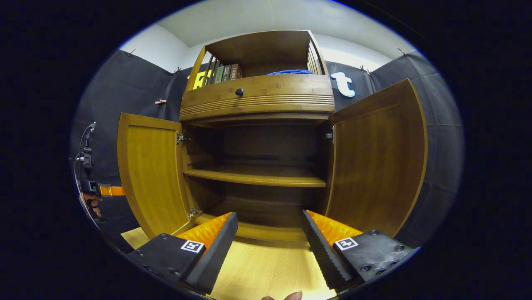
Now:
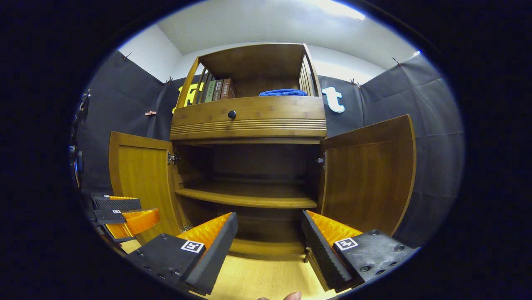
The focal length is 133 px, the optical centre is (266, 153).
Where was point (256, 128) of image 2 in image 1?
[263, 104]
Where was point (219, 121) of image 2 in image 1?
[227, 99]
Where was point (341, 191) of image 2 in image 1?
[350, 165]
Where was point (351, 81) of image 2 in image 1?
[361, 67]
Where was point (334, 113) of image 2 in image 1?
[344, 97]
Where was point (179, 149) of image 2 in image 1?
[188, 130]
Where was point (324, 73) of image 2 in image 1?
[332, 59]
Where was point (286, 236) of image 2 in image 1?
[292, 221]
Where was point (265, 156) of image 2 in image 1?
[275, 138]
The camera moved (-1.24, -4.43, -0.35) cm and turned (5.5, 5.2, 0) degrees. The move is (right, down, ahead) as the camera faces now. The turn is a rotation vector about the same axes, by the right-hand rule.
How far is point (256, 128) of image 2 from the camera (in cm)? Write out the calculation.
Match in image 1: (263, 104)
Lens distortion: too large to triangulate
Depth ≈ 37.8 cm
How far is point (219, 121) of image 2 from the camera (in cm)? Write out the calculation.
Match in image 1: (227, 99)
Lens distortion: too large to triangulate
Depth ≈ 38.8 cm
